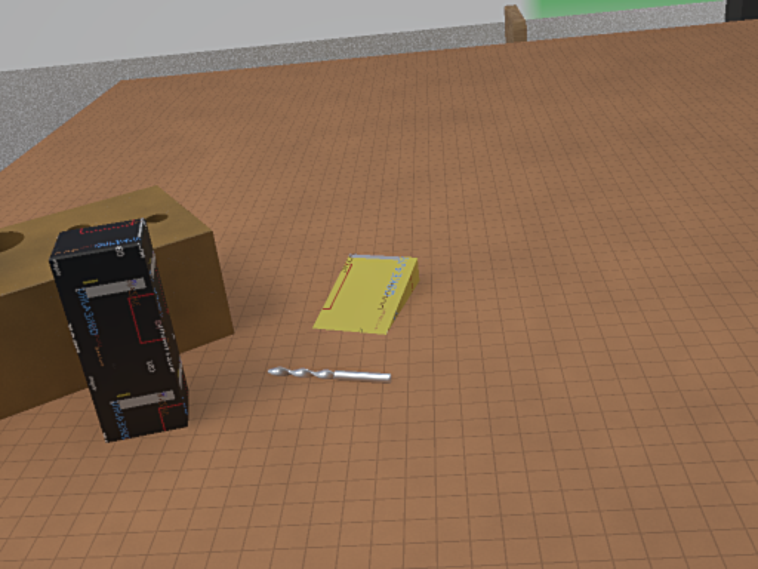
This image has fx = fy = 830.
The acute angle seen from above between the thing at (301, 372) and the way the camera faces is 72°.
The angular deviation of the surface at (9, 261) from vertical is 90°.
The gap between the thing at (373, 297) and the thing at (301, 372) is 3.9 centimeters.
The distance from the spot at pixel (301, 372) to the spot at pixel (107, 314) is 9.5 centimeters.
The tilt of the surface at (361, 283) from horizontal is 14°.
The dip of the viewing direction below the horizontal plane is 27°.
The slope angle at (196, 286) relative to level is 90°.
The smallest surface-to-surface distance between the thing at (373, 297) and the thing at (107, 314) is 7.4 centimeters.
